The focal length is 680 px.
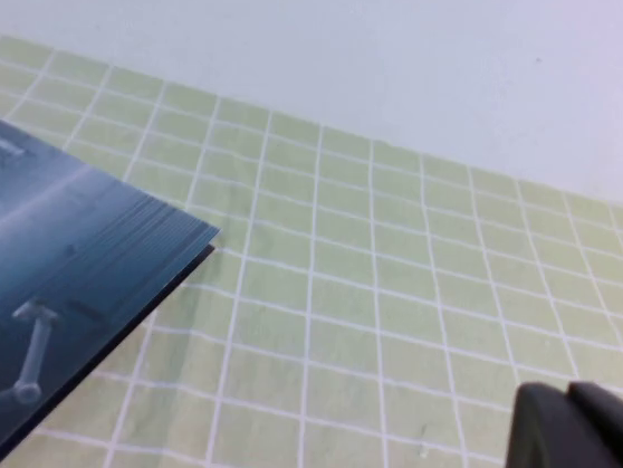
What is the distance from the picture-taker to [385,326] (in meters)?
0.454

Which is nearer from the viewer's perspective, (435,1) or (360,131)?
(435,1)

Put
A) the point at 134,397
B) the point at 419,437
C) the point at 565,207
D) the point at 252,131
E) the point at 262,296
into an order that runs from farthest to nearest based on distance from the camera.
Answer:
the point at 565,207
the point at 252,131
the point at 262,296
the point at 419,437
the point at 134,397

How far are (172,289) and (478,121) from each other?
34.3cm

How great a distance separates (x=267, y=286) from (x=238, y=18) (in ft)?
0.817

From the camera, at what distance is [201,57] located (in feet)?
1.954

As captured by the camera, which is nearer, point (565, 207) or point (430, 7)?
point (430, 7)

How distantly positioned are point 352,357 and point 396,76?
28.3 centimetres

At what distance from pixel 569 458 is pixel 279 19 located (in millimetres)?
527

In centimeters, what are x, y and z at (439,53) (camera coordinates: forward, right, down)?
(58.3, 10.8, -15.3)

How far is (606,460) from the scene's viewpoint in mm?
89

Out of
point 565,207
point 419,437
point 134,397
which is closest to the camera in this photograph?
point 134,397

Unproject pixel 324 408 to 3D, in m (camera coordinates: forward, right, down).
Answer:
(0.387, 0.007, 0.100)

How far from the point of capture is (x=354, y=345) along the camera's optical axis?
1.418 feet

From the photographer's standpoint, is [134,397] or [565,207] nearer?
[134,397]

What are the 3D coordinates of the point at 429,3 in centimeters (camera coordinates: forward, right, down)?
(55.6, 9.4, -18.5)

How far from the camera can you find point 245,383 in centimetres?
38.3

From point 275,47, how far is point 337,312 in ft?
0.843

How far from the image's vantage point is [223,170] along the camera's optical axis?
21.04 inches

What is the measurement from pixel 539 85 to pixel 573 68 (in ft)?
0.095

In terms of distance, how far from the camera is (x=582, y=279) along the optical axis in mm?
567

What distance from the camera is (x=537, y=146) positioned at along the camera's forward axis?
0.640 meters

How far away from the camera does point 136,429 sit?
13.41 inches
